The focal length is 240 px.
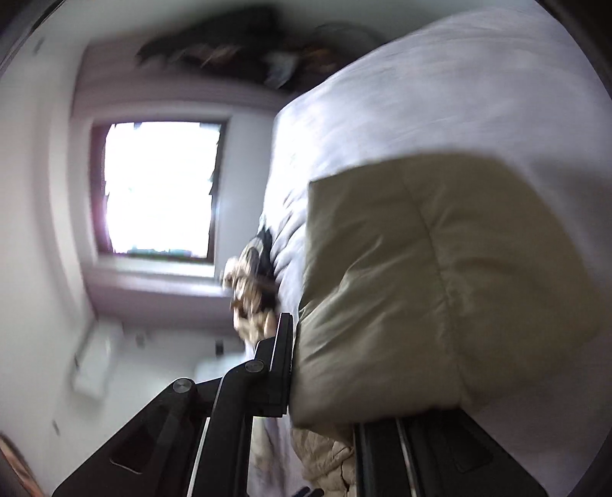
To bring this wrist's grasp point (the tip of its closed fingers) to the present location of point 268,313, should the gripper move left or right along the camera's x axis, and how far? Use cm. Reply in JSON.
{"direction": "left", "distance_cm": 12.9}

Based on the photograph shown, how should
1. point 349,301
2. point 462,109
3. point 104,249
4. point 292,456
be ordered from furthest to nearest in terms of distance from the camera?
point 104,249, point 292,456, point 462,109, point 349,301

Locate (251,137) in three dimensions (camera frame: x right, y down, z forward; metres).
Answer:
(-0.350, -0.903, 1.530)

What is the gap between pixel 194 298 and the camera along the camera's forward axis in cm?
196.9

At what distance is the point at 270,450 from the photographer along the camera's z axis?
2.561ft

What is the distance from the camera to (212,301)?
80.75 inches

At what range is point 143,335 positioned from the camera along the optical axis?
199.3 cm

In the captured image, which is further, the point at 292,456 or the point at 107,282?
the point at 107,282

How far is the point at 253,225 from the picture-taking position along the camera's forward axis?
1886 mm

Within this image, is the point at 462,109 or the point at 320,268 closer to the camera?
the point at 320,268

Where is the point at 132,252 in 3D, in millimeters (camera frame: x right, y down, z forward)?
(-1632, -86, 1896)

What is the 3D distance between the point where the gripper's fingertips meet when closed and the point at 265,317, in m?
0.899

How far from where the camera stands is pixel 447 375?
5.3cm

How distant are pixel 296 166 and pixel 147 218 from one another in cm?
167.7

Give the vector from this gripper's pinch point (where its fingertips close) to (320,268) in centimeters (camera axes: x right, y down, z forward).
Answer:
(0.8, -3.4, -3.0)

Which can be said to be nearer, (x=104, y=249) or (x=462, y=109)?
(x=462, y=109)

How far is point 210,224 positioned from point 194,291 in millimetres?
609

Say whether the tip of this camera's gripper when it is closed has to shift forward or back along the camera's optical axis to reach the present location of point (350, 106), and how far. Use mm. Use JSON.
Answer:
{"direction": "forward", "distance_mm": 253}

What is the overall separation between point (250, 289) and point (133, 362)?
1.791 metres

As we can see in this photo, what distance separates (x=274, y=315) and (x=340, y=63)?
156.2 centimetres

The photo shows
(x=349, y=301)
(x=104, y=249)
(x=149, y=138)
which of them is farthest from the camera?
(x=104, y=249)

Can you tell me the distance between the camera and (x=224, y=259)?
6.547 ft

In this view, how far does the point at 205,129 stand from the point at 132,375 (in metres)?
2.246

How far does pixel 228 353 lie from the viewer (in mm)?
2244

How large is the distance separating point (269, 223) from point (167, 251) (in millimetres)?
1348

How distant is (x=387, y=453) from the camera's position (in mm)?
40

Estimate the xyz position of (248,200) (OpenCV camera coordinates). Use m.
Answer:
(-0.398, -0.476, 1.774)
